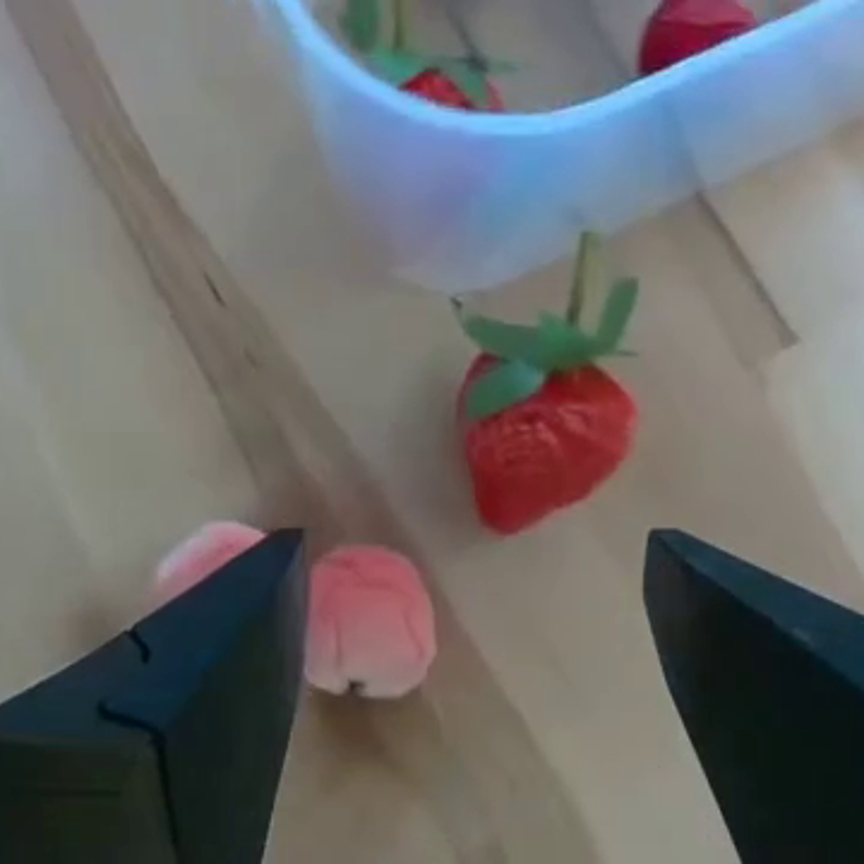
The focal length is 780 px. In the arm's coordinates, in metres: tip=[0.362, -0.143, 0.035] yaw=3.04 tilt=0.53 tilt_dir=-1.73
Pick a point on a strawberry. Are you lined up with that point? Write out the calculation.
Strawberry: at (541, 433)
Where the gripper would land: (475, 565)
Gap right in the image ≈ 0.009 m
Gap up in the image ≈ 0.022 m
Image right, in the arm's axes = (cos(yaw), sin(yaw)) = (cos(3.04), sin(3.04)) = (-0.995, 0.101)
Image up, in the arm's axes = (-sin(yaw), cos(yaw)) = (-0.101, -0.995)
Move = gap right × image right + gap up × image up = 0.009 × (-0.995, 0.101) + 0.022 × (-0.101, -0.995) = (-0.011, -0.021) m
Target = tip + move = (0.362, -0.143) + (-0.011, -0.021) = (0.351, -0.164) m
Length of the move = √((-0.011)² + (-0.021)²) = 0.024 m
Lined up (within 0.02 m)? 0.024 ≥ 0.02, so no
